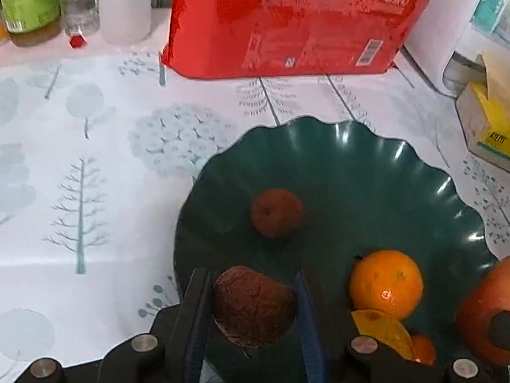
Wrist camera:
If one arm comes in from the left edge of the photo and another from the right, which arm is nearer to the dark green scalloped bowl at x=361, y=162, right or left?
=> right
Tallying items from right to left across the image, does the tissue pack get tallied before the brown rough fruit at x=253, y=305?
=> yes
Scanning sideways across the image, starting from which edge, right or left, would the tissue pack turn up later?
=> left
